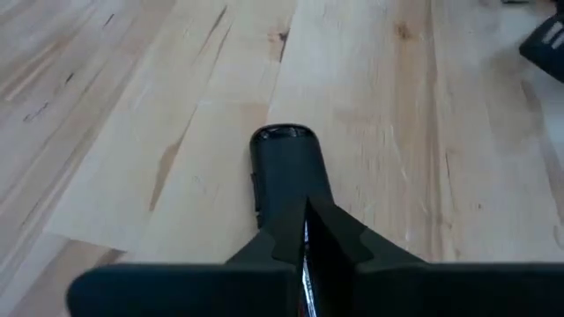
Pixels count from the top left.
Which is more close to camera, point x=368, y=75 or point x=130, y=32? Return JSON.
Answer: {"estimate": "point x=130, y=32"}
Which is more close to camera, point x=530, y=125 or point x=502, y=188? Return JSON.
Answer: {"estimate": "point x=502, y=188"}
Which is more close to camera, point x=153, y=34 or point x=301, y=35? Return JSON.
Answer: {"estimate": "point x=153, y=34"}
